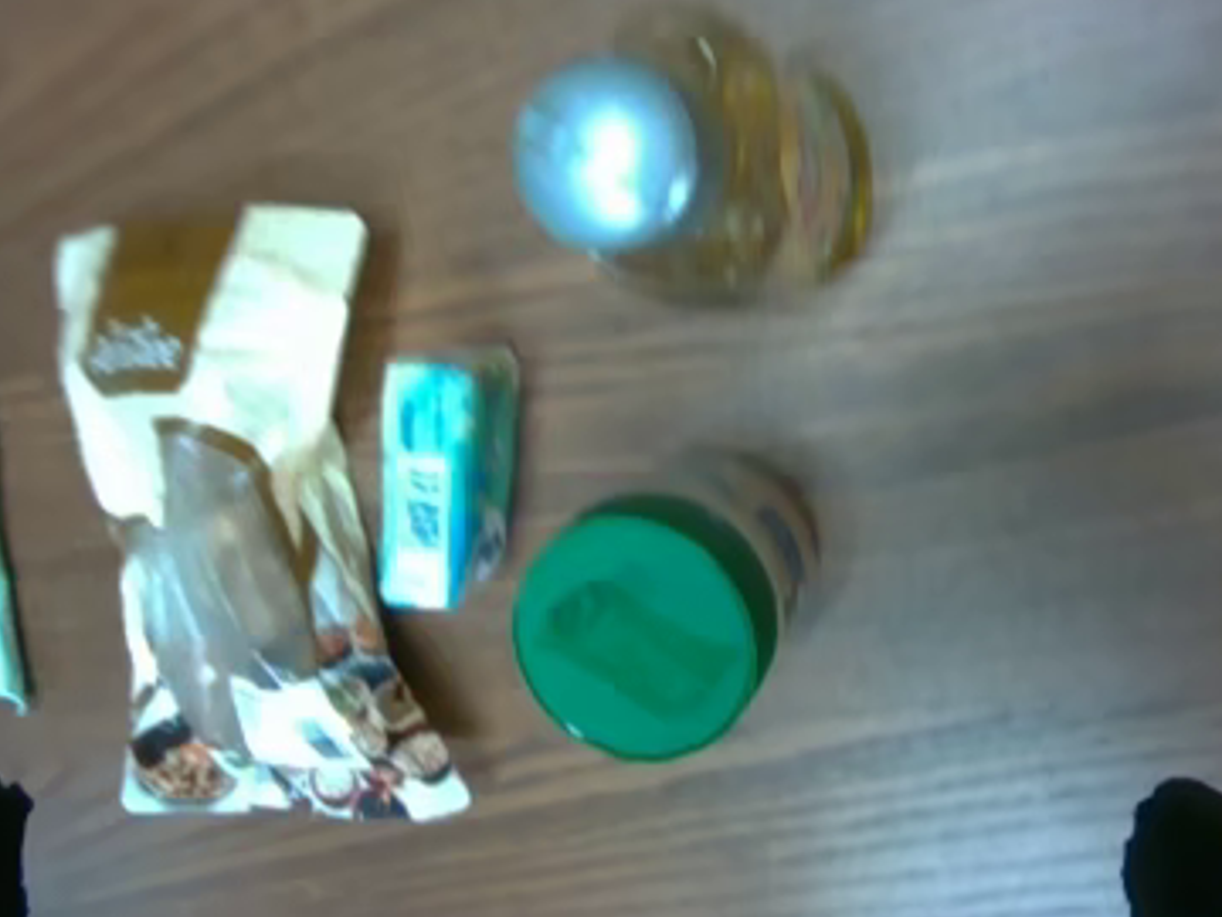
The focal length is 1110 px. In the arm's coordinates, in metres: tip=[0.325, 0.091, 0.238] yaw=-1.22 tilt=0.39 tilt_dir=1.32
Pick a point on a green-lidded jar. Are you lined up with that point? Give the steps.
Green-lidded jar: at (663, 585)
Where the gripper would land: (882, 380)
Offset right in the image ~ -0.043 m
Offset up in the image ~ -0.041 m
Image right, in the arm's axes = (cos(yaw), sin(yaw)) = (cos(-1.22), sin(-1.22)) = (0.344, -0.939)
Image up, in the arm's axes = (-sin(yaw), cos(yaw)) = (0.939, 0.344)
Move = offset right * image right + offset up * image up = -0.043 * (0.344, -0.939) + (-0.041) * (0.939, 0.344) = (-0.053, 0.026) m
Goal = tip + move = (0.325, 0.091) + (-0.053, 0.026) = (0.272, 0.117) m
Distance to move = sqrt((-0.053)**2 + 0.026**2) = 0.059 m
Lined up (within 0.02 m)? 0.059 >= 0.02, so no
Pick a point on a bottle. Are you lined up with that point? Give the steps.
Bottle: at (694, 154)
Where the gripper would land: (882, 380)
Offset right in the image ~ -0.018 m
Offset up in the image ~ 0.060 m
Image right, in the arm's axes = (cos(yaw), sin(yaw)) = (cos(-1.22), sin(-1.22)) = (0.344, -0.939)
Image up, in the arm's axes = (-sin(yaw), cos(yaw)) = (0.939, 0.344)
Move = offset right * image right + offset up * image up = -0.018 * (0.344, -0.939) + 0.060 * (0.939, 0.344) = (0.050, 0.038) m
Goal = tip + move = (0.325, 0.091) + (0.050, 0.038) = (0.375, 0.129) m
Distance to move = sqrt(0.050**2 + 0.038**2) = 0.063 m
Lined up (within 0.02 m)? 0.063 >= 0.02, so no
